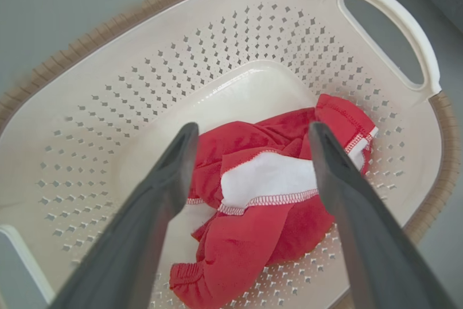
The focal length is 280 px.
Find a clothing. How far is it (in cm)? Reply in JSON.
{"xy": [252, 242], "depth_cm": 21.5}
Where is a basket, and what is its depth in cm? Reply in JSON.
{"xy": [144, 12], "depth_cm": 19.8}
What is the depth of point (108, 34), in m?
0.19
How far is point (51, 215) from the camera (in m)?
0.20
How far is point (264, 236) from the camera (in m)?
0.21
